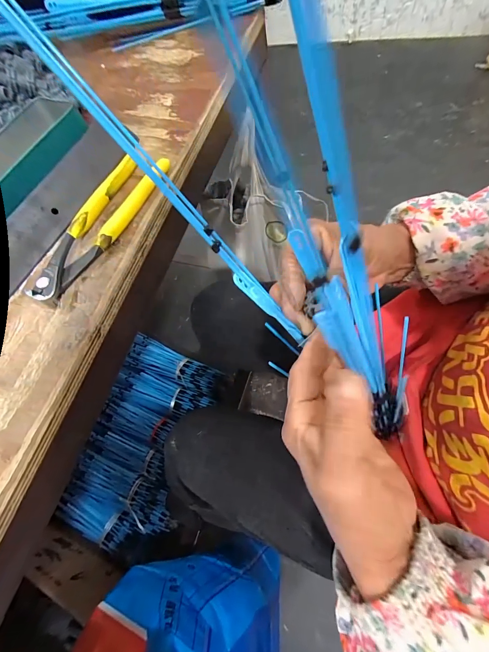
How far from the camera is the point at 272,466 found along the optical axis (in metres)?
0.299

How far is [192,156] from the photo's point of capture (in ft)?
0.969

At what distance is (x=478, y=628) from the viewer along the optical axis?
0.140m

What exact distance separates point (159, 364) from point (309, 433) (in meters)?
0.863

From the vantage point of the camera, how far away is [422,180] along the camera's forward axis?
126.8 centimetres

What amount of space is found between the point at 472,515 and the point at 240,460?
0.192m

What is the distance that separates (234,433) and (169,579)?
0.346 meters

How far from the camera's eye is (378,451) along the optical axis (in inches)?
7.70

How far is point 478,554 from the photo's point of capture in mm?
169

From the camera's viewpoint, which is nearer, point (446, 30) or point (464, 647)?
point (464, 647)

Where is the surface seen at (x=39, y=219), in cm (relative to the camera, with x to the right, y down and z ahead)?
(-18.3, -9.5, 26.5)

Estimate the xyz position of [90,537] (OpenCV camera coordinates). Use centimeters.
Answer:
(-42.9, 59.2, 83.0)

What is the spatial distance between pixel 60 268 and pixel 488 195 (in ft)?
1.236

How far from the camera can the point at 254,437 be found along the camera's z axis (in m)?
0.326

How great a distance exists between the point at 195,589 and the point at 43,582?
41.6cm

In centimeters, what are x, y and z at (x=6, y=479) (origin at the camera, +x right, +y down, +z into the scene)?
(-15.2, 9.8, 19.0)

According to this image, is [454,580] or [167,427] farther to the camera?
[167,427]

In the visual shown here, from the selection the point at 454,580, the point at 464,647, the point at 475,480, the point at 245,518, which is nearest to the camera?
the point at 464,647

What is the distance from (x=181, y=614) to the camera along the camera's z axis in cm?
41.2

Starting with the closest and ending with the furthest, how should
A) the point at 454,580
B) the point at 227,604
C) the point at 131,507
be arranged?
the point at 454,580 → the point at 227,604 → the point at 131,507

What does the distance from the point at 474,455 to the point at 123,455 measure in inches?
35.03

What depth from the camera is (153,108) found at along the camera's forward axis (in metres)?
0.329

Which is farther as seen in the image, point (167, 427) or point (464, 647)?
point (167, 427)
